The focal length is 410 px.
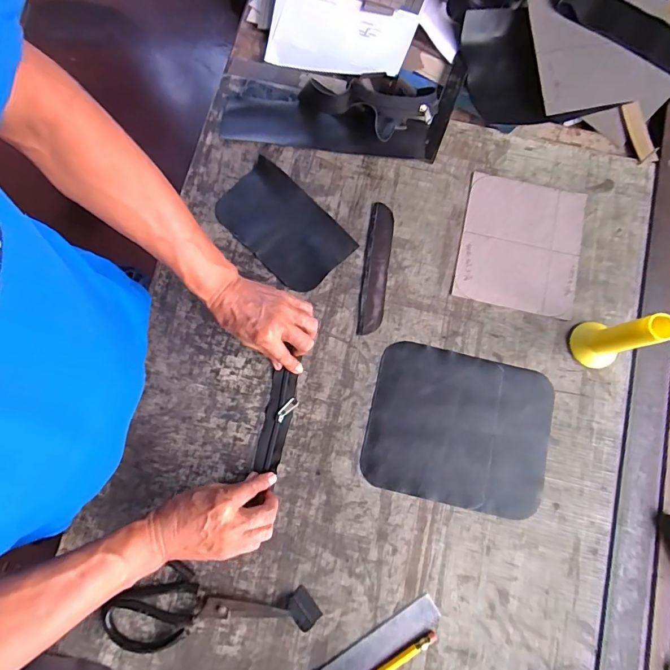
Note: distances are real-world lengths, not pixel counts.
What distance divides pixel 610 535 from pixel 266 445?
1.457 feet

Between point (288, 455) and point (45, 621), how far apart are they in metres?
0.27

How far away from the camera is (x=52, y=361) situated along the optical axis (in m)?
0.29

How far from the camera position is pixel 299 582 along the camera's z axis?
49.2 cm

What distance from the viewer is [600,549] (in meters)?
0.50

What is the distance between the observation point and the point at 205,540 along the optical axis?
0.42 m

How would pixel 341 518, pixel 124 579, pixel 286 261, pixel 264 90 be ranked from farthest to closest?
1. pixel 264 90
2. pixel 286 261
3. pixel 341 518
4. pixel 124 579

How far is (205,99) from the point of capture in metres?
1.93

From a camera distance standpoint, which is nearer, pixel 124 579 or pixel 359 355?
pixel 124 579

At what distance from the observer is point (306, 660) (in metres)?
0.48

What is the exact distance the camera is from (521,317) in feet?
1.82

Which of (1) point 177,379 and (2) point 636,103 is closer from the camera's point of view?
(1) point 177,379

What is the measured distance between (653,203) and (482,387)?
0.39 m

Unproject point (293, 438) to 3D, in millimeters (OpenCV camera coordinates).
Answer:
(-53, 133, 523)

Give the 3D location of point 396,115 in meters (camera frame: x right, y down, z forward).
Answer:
(0.091, -0.322, 0.596)

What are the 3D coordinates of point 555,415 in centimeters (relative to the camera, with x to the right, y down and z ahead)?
(29.0, 10.6, 53.5)

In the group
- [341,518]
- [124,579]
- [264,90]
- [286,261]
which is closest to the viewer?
[124,579]

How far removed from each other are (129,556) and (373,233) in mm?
471

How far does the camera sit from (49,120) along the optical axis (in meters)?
0.31

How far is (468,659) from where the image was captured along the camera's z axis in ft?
1.58

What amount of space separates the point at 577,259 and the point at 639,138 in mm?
235

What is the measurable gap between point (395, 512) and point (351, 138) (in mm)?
525

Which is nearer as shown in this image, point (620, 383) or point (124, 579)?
point (124, 579)
